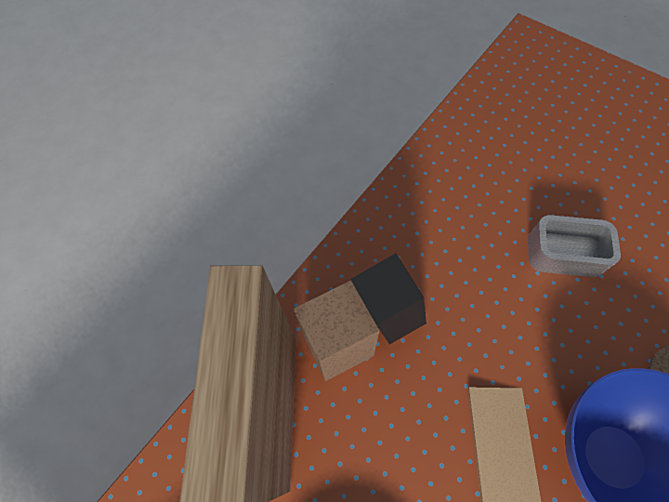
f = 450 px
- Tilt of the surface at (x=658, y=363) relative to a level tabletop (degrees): 1°
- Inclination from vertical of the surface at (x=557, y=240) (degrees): 90°
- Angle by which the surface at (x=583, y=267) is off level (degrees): 89°
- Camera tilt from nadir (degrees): 25°
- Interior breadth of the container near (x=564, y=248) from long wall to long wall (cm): 4.3 cm
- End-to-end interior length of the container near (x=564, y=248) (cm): 7.5 cm
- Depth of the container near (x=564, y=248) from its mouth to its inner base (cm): 3.2 cm
